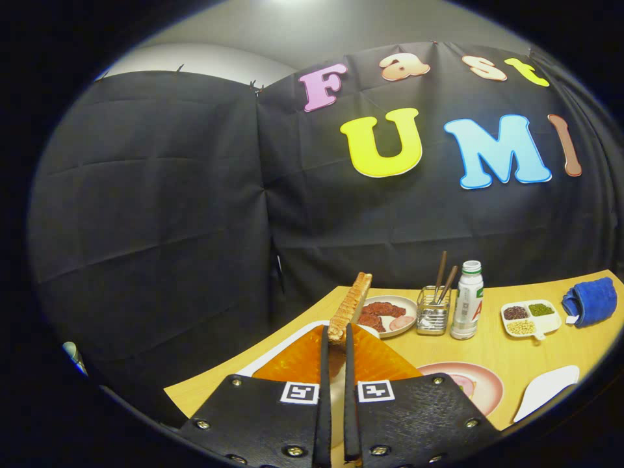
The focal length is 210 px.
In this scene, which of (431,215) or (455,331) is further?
(431,215)

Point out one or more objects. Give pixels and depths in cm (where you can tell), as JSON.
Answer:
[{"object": "white tray", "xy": [545, 384]}, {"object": "pink plate", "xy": [488, 383]}, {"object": "blue cloth", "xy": [592, 300]}, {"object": "white bottle", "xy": [467, 302], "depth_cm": 31.2}]

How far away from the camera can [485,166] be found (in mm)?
498

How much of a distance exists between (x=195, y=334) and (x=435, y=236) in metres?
1.00

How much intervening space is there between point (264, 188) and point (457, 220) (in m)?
0.87

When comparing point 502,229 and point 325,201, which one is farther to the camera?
point 325,201

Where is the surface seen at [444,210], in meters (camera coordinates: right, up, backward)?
(0.439, 0.097, -0.612)

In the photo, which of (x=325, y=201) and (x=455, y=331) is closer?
(x=455, y=331)

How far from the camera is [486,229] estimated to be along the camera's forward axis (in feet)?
1.74

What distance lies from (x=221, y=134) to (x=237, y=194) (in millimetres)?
331

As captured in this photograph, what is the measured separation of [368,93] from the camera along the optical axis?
0.68 m

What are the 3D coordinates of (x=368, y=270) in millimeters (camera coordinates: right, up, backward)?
(222, -163, -807)

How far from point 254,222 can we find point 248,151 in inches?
15.39

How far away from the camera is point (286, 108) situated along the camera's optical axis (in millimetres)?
882

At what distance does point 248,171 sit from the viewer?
929 mm

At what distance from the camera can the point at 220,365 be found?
396 millimetres

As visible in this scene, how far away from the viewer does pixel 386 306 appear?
1.750ft

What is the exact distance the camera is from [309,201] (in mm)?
906
